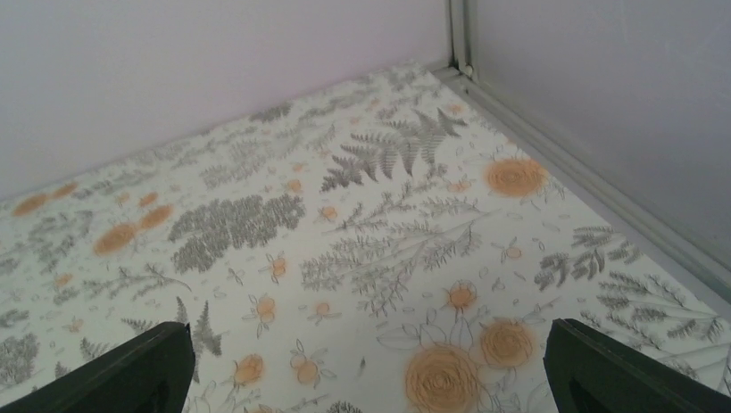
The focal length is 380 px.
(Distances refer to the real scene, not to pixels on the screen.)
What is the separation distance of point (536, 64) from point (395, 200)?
0.219 meters

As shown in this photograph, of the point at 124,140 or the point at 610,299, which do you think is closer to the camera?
the point at 610,299

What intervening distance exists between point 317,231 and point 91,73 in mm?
329

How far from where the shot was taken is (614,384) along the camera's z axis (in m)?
0.071

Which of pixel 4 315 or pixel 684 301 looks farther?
pixel 4 315

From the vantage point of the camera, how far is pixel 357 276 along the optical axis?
10.51 inches

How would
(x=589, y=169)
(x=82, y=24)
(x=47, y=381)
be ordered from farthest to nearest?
(x=82, y=24)
(x=589, y=169)
(x=47, y=381)

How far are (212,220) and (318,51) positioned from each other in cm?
25.4

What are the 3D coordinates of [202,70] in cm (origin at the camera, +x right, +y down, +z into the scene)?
(-19.2, -16.0, 44.8)

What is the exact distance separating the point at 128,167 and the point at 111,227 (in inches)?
4.45

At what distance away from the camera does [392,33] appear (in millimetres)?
487

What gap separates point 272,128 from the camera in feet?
1.481

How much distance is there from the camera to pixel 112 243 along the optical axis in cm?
35.5

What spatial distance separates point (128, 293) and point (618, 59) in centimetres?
42.8

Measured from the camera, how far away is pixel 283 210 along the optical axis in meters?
0.335

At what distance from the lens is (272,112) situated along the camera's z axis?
480mm

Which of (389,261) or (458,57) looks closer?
(389,261)

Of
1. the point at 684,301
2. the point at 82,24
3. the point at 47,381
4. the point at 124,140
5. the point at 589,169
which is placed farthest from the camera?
the point at 124,140

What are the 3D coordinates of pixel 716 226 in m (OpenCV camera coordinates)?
(0.237, 0.013, 0.257)

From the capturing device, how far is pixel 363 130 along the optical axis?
1.325 feet

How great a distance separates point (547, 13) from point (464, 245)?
24.2 centimetres

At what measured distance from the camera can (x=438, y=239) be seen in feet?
0.900

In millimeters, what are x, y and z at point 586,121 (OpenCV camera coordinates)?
(202, -78, 349)
